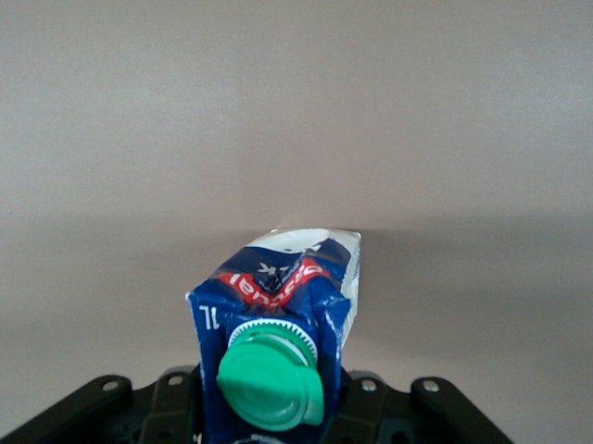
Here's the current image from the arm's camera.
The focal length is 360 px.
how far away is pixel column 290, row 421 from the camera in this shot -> 10.0 centimeters
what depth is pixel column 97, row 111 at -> 30.0 centimeters
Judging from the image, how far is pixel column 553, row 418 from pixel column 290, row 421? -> 32.2 centimeters
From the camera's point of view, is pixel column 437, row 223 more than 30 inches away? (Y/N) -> N
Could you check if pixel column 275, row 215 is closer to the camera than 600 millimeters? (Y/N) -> Y
